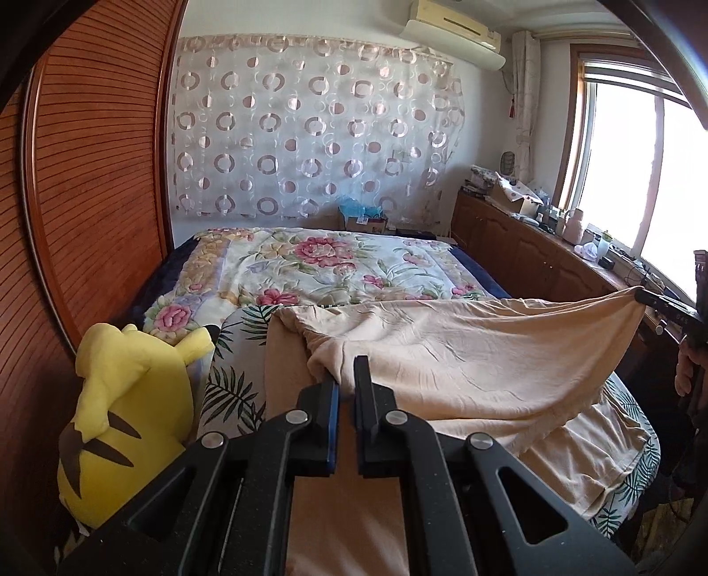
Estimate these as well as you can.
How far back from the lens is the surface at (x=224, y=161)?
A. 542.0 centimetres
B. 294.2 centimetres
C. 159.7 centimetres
C.

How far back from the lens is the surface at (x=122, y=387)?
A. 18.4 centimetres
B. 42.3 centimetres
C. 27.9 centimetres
C.

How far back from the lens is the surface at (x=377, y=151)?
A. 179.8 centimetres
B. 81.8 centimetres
A.

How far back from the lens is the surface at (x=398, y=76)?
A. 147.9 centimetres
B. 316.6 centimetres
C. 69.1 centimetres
A.

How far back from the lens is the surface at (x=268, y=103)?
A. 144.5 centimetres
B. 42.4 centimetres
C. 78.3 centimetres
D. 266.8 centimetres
A.

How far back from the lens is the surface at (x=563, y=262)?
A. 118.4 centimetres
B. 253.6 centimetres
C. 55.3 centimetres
A.

